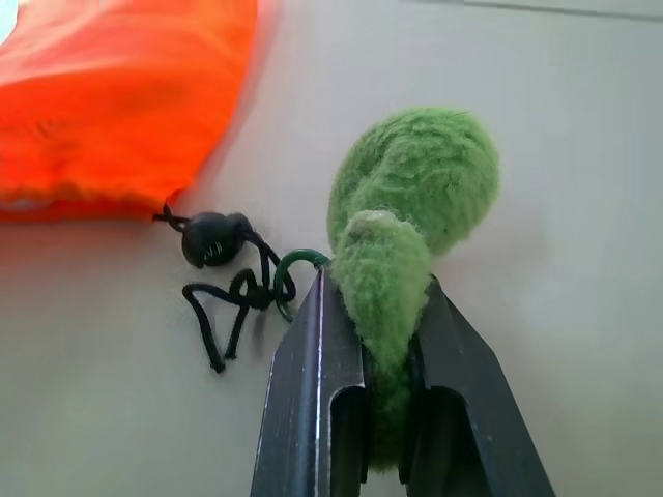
The surface at <207, 71> lies at roughly 6.9 in from the camera.
Going straight from the surface at <207, 71> to the surface at <316, 321> covers 5.8 in.
Measured from the camera, the farther of the surface at <290, 29> and the surface at <162, 344> is the surface at <290, 29>.
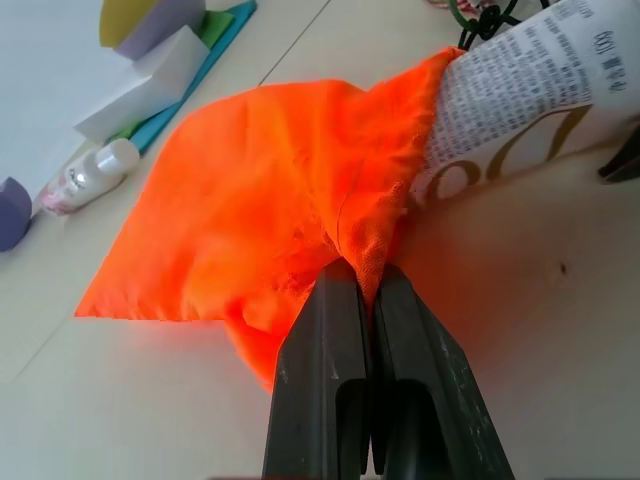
The surface at <70, 170> lies at roughly 14.5 in from the camera.
Going straight from the surface at <108, 33> to the surface at <600, 171> covers 19.4 in.
Measured from the camera, the farther of the surface at <114, 154> and the surface at <108, 33> is the surface at <108, 33>.
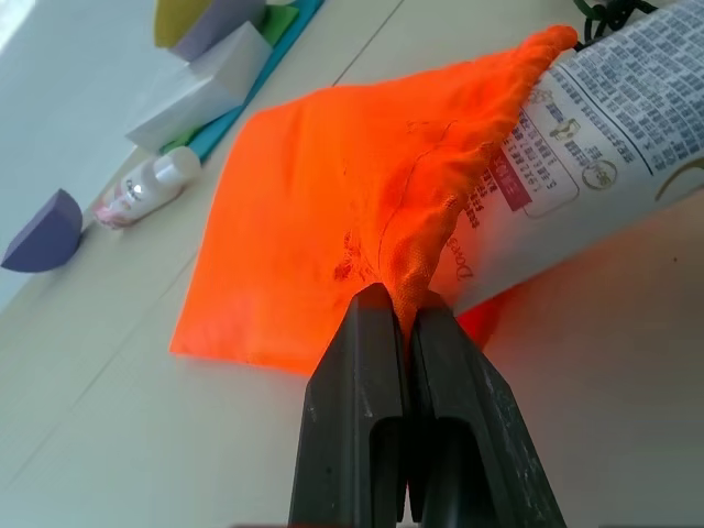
The surface at <679, 429> lies at roughly 3.4 in from the camera.
Going straight from the surface at <679, 429> to the surface at <559, 242> covers 1.7 in.
Measured from the camera, the farther of the surface at <516, 106> and the surface at <278, 142> is the surface at <278, 142>.
